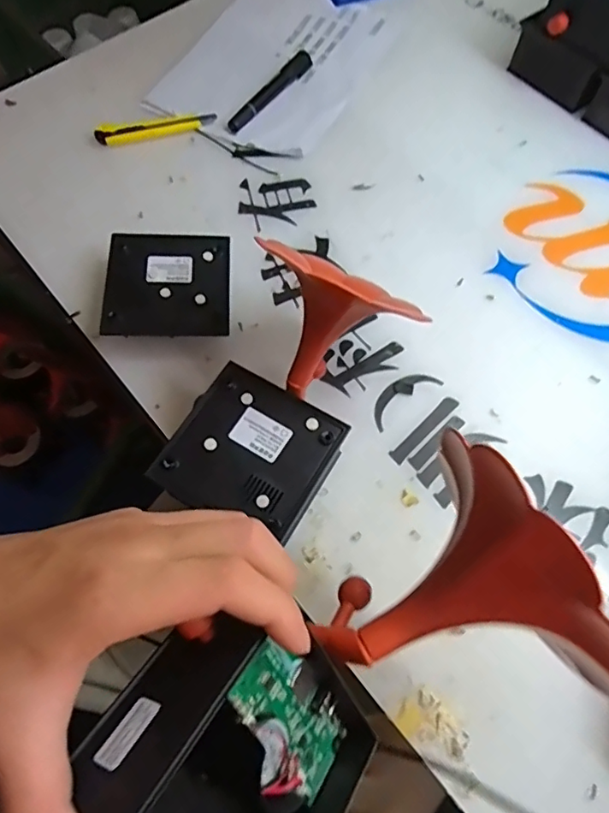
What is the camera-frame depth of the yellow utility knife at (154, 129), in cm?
59.3
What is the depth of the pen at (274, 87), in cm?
61.8
